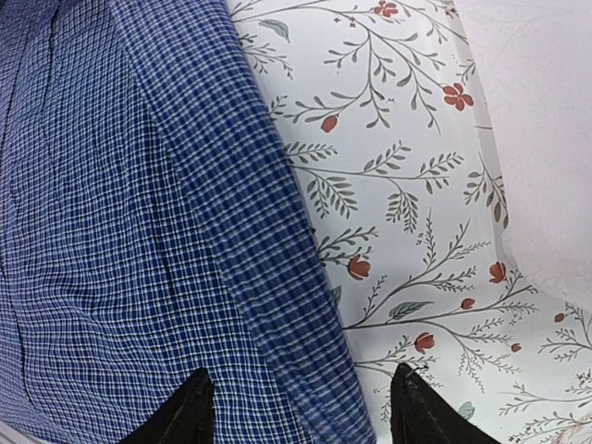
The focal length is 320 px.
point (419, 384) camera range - 7.5 centimetres.
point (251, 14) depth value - 18.0 centimetres.
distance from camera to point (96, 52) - 19.4 centimetres.
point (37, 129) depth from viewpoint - 19.3 centimetres.
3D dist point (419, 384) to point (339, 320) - 8.0 centimetres.
